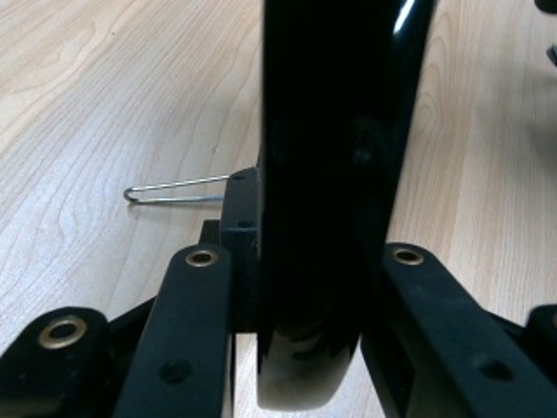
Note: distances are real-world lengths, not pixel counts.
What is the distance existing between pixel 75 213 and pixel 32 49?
0.403 ft

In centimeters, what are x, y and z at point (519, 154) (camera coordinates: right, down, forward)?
(17.5, -4.0, 28.4)

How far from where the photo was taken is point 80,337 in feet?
0.193

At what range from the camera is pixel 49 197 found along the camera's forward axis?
187 millimetres

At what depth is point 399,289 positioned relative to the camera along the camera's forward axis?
7.1 cm

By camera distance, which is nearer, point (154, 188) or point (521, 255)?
point (154, 188)

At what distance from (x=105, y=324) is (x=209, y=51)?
24.0 centimetres

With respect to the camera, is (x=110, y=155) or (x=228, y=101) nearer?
(x=110, y=155)

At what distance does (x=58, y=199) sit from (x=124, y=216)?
0.114 ft

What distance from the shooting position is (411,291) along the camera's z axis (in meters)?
0.070

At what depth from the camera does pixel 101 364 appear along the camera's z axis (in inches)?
2.31

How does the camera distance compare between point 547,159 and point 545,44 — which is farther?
point 545,44

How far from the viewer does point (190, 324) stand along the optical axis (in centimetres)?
6.1

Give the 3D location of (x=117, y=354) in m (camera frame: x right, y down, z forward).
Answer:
(-0.029, 0.026, 0.065)

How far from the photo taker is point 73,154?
7.91 inches

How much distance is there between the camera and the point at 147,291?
6.98 inches

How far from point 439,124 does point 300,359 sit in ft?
0.824
